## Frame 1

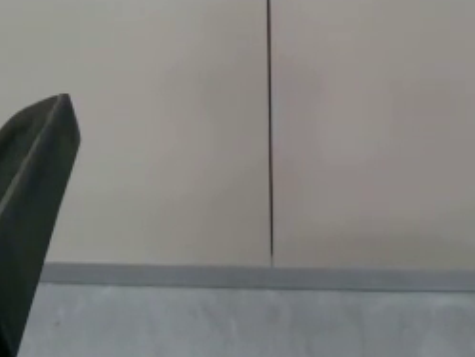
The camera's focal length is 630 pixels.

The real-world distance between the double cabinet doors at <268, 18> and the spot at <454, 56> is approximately 16.8 cm.
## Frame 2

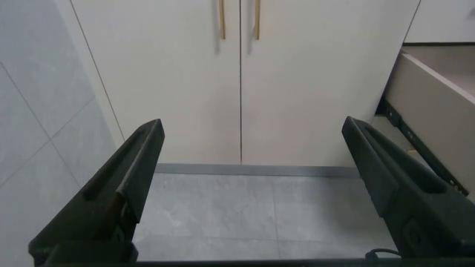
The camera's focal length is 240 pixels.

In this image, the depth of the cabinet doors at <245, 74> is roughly 61.8 cm.
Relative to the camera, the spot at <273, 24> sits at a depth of 53.9 cm.
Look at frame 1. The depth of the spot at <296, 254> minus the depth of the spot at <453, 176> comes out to 10.3 cm.
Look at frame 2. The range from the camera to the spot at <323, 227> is 77.8 cm.
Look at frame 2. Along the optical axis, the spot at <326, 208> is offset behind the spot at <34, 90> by 33.2 cm.
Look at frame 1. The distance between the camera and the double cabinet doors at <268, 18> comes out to 53.0 cm.
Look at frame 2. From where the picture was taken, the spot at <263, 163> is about 81.7 cm away.
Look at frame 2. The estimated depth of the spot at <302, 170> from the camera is 91.0 cm.
